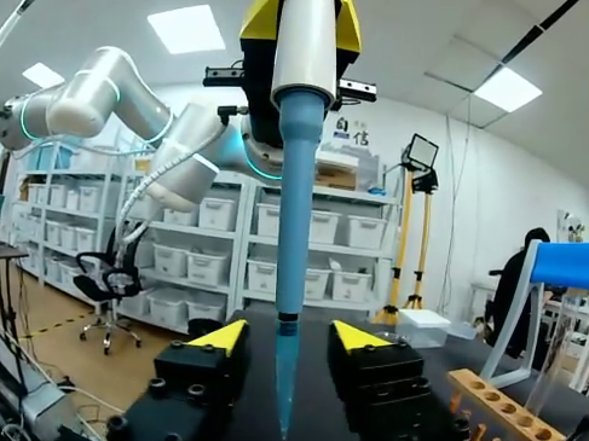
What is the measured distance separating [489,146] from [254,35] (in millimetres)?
3524

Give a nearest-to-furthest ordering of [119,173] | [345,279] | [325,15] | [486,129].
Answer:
[325,15] → [345,279] → [119,173] → [486,129]

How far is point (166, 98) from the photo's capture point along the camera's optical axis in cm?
251.4

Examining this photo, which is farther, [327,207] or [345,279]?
[327,207]

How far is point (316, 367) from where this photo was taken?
398mm

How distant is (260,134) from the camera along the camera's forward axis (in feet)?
0.801

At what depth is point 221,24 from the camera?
1641mm

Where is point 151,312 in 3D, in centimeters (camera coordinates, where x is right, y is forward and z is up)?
(-117.7, 176.8, -74.7)

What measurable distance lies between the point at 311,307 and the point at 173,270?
3.858 feet

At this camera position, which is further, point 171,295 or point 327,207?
point 327,207

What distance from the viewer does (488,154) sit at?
2438 millimetres

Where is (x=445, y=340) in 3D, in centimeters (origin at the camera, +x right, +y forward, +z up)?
(40.1, 53.2, -31.0)

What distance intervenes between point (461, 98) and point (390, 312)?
7.501 feet

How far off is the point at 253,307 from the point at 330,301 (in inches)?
25.96

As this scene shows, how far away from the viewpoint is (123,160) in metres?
2.034

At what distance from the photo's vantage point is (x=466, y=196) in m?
2.387

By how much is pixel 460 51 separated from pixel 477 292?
2.303m

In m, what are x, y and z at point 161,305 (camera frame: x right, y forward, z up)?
(-1.064, 1.761, -0.668)

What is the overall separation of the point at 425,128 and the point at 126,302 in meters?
3.480

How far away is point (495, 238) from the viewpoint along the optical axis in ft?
7.701

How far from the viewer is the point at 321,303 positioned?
1.804 m

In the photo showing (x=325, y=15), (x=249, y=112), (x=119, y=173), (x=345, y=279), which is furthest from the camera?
(x=119, y=173)

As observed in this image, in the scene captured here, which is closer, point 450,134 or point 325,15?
point 325,15
